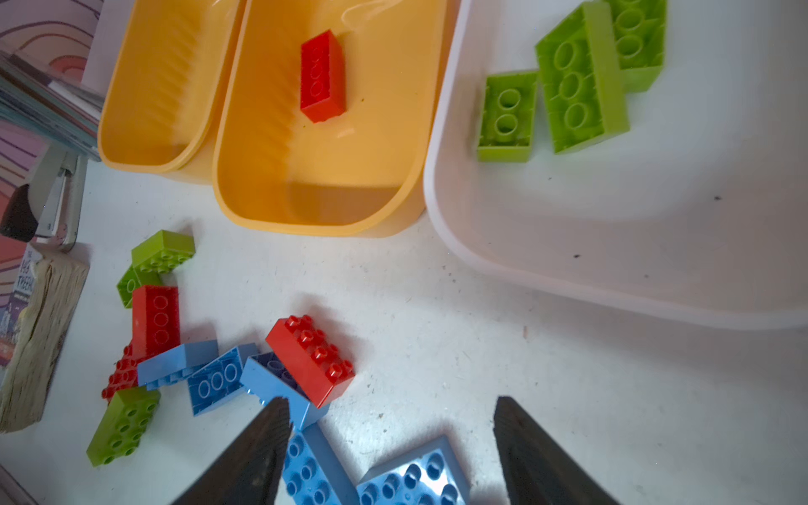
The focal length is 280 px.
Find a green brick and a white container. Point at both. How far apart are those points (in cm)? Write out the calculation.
Green brick: pixel (166, 249), depth ≈ 27.8 cm
White container: pixel (657, 223), depth ≈ 15.9 cm
Gap across the image ≈ 36.9 cm
Depth gap = 27.8 - 15.9 = 11.9 cm
Distance = sqrt(gap across the image^2 + depth gap^2) = sqrt(36.9^2 + 11.9^2) = 38.8 cm
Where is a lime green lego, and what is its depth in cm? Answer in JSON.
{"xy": [579, 67], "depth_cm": 15.6}
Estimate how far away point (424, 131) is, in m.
0.150
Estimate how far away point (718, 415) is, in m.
0.141
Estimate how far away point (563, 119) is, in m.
0.168
